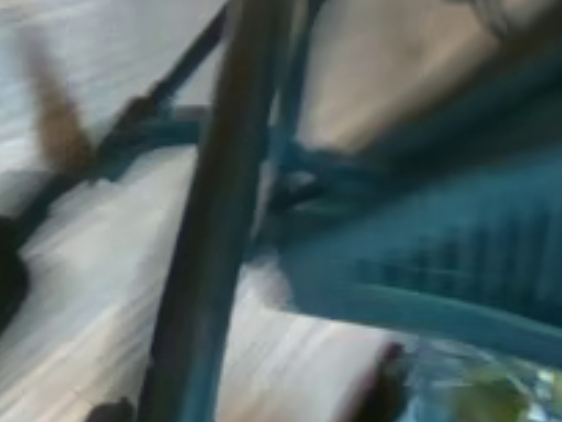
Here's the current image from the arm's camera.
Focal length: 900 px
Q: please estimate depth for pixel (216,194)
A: 3.3 inches.
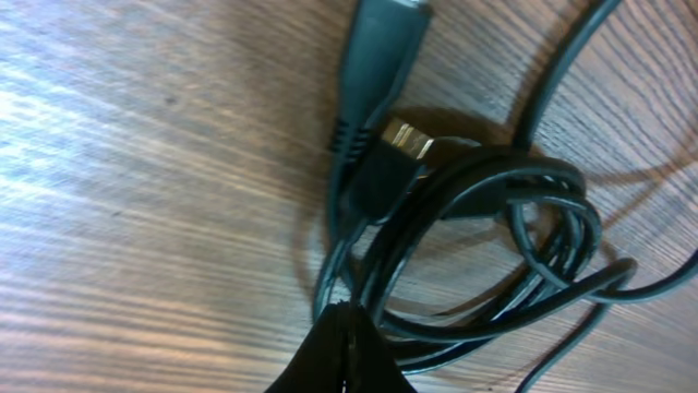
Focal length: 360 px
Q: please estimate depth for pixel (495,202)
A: 4.1 inches.
